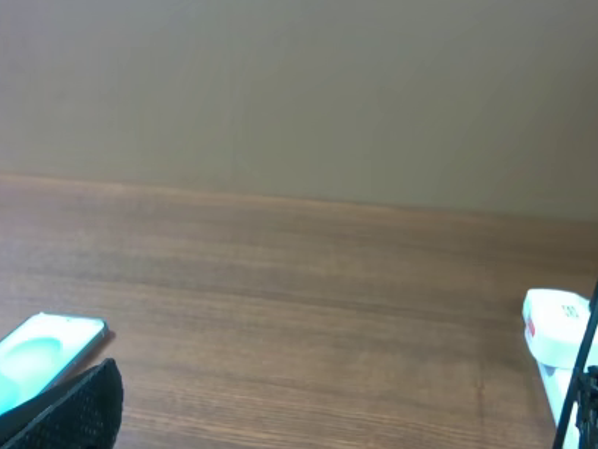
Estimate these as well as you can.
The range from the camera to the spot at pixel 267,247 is 529 millimetres.
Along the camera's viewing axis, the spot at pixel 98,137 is 681 millimetres out.
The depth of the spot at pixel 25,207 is 629 millimetres.
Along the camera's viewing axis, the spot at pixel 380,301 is 435 millimetres out.
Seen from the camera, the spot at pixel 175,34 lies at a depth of 593 millimetres.
